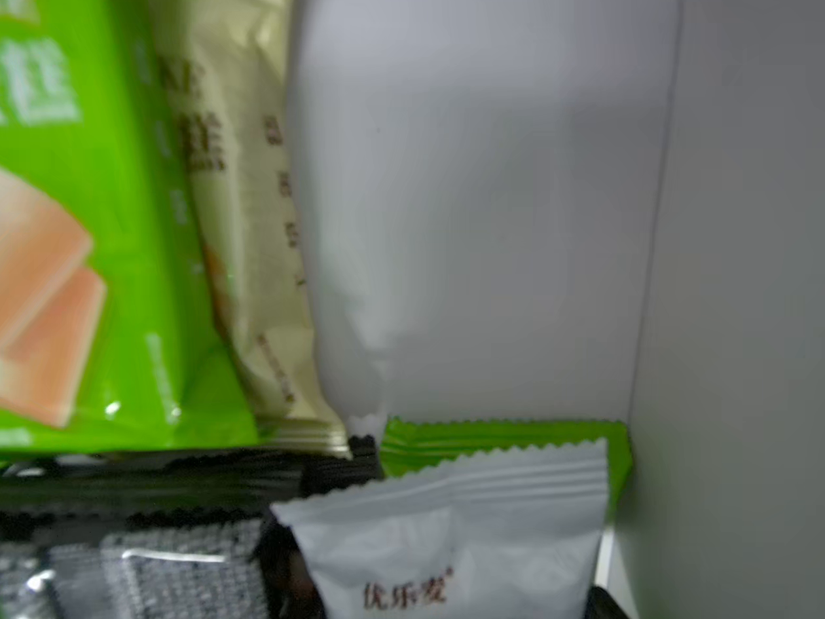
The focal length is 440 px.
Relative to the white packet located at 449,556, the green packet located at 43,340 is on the left in the image.
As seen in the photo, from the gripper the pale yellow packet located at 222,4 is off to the left.
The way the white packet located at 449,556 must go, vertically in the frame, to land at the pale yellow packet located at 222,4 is up.
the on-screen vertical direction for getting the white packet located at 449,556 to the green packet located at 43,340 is up
